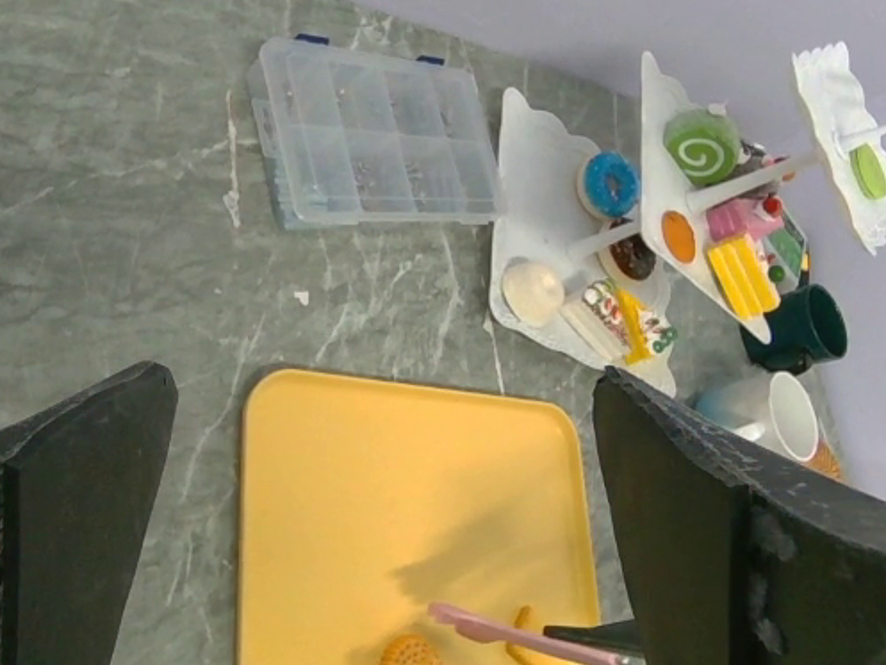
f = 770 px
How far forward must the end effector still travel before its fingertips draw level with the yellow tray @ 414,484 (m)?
0.156m along the approach axis.

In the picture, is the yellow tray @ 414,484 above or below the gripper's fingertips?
In the picture, the yellow tray @ 414,484 is below the gripper's fingertips.

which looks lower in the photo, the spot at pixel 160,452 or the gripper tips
The spot at pixel 160,452 is lower in the photo.

